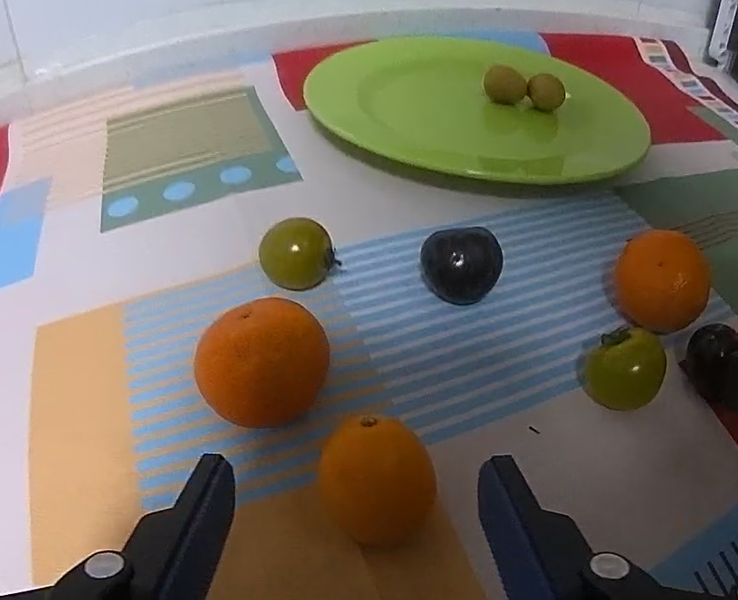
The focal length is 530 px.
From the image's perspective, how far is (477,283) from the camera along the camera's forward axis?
0.611 feet

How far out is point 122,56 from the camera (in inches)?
12.51

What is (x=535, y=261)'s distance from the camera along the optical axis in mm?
217

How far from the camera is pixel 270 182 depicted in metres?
0.26

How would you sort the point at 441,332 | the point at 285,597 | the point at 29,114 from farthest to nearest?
the point at 29,114
the point at 441,332
the point at 285,597

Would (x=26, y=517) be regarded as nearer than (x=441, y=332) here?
Yes

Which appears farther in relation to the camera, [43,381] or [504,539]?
[43,381]

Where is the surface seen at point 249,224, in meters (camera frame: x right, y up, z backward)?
(-0.054, 0.035, -0.234)

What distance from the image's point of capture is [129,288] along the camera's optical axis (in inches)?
8.03

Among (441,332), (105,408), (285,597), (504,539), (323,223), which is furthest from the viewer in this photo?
(323,223)

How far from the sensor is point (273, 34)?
13.79 inches

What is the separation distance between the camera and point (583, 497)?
142 mm

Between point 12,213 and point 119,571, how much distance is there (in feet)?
0.87

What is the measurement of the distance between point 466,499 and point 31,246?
0.23m

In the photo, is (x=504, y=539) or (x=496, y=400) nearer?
(x=504, y=539)

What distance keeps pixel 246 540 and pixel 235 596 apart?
17 millimetres

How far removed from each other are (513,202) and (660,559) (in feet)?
0.57

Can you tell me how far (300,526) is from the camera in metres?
0.14

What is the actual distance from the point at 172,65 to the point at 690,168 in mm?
366

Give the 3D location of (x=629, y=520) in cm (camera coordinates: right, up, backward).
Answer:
(8.0, -6.6, -13.5)

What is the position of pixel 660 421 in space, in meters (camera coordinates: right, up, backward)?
(0.103, -0.041, -0.160)

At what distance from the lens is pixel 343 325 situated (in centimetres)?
19.0
